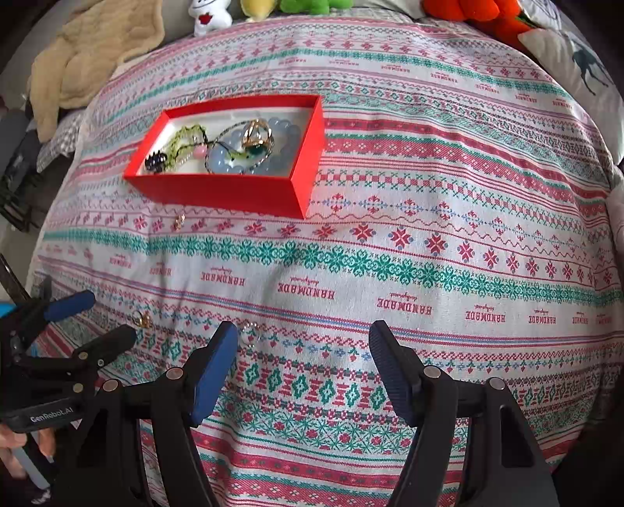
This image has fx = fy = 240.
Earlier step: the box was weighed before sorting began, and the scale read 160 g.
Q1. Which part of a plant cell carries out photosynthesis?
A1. The chloroplast

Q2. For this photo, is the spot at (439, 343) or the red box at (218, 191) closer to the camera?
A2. spot at (439, 343)

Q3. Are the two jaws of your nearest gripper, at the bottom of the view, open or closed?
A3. They are open

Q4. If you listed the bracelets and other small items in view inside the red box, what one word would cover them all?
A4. Jewelry

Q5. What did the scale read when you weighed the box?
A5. 160 g

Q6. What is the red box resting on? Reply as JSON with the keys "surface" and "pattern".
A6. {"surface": "fabric cover", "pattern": "red, green and white bands"}

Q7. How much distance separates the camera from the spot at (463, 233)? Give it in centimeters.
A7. 17.3

